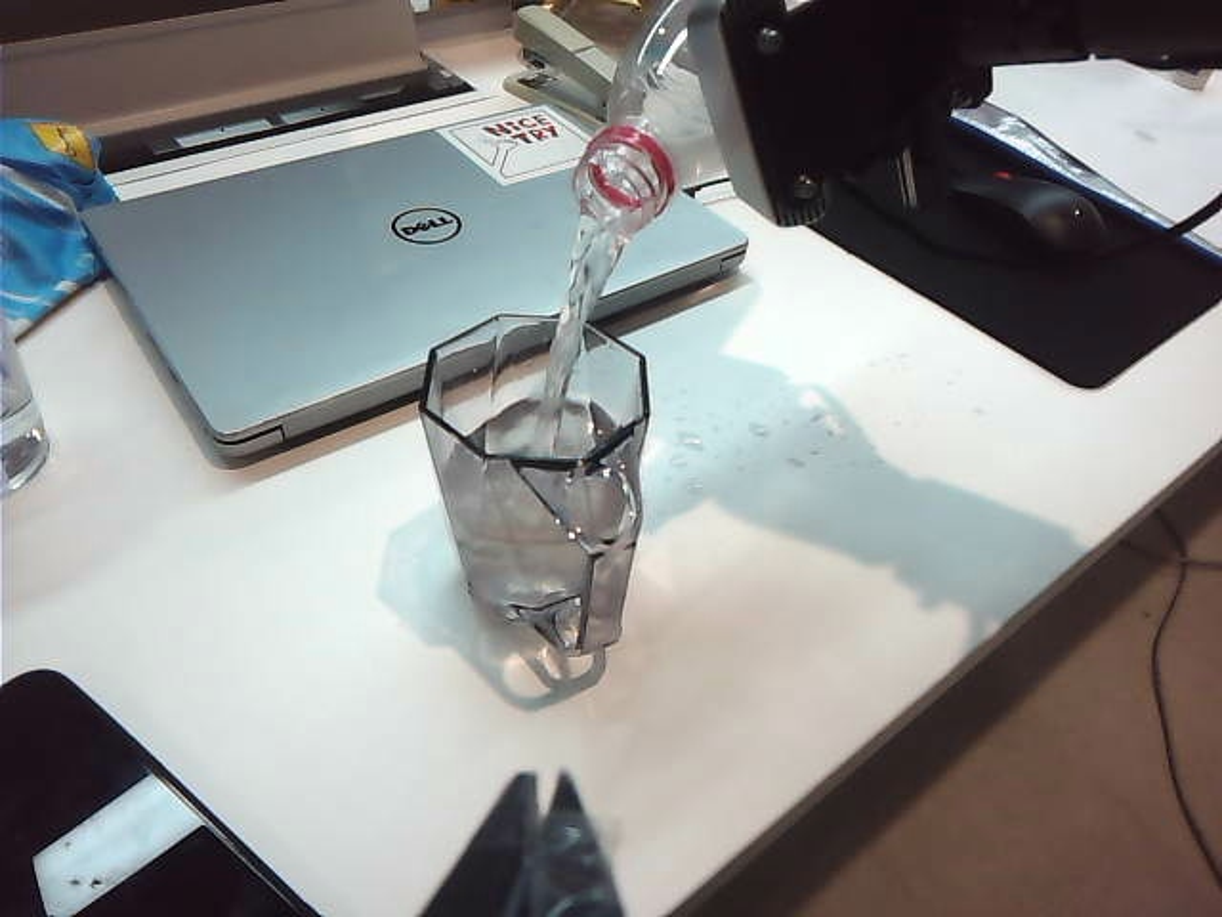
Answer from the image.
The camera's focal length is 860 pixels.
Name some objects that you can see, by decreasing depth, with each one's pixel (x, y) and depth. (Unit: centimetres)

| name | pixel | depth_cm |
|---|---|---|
| stapler | [569, 71] | 65.5 |
| black computer mouse | [1054, 216] | 56.0 |
| black mouse pad | [1083, 319] | 52.3 |
| blue plastic bag | [48, 169] | 49.2 |
| silver Dell laptop | [285, 304] | 44.6 |
| clear drinking glass | [23, 442] | 36.9 |
| clear drinking glass | [543, 509] | 27.8 |
| black tablet | [92, 824] | 27.1 |

